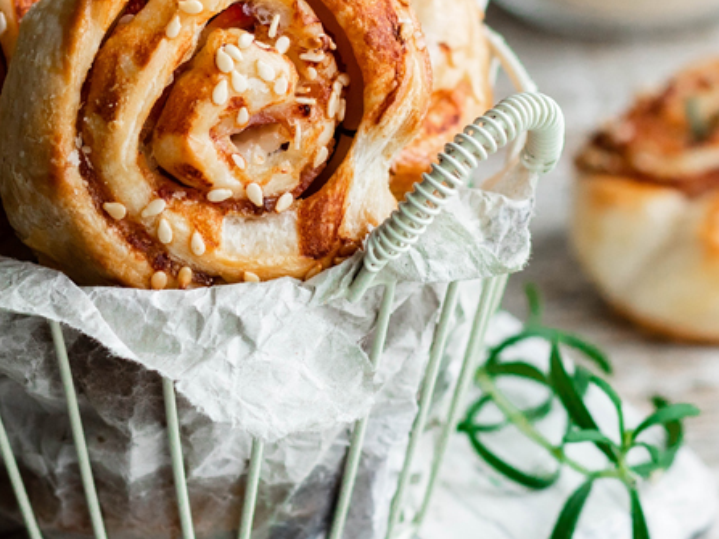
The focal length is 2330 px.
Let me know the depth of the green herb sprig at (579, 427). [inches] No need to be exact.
Close to 14 inches.
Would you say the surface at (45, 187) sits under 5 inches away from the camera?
no
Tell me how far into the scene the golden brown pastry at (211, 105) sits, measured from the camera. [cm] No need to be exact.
30 centimetres from the camera.
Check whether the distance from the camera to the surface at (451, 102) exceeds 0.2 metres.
yes
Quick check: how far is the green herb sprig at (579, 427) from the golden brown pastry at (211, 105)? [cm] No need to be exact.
Straight line: 10 centimetres.
